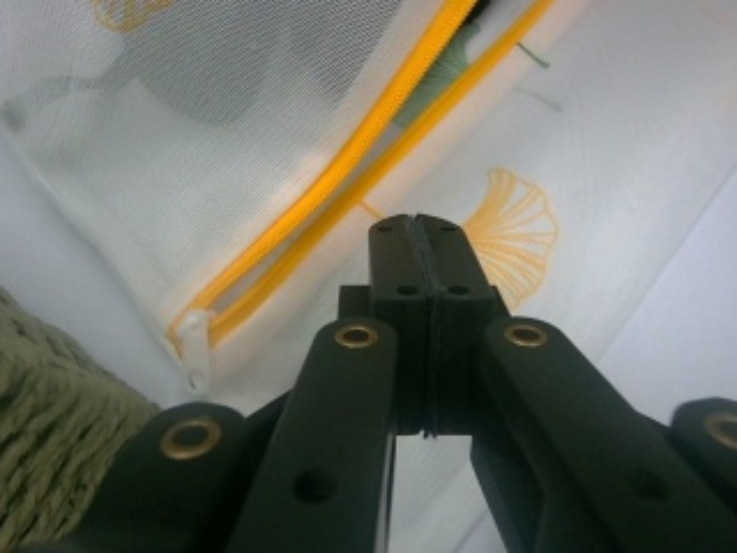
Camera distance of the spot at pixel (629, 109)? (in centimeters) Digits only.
16.3

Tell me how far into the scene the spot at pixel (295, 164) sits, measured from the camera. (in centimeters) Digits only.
14.3

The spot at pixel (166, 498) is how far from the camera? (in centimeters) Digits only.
5.2

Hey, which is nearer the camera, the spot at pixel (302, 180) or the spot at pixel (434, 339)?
spot at pixel (434, 339)

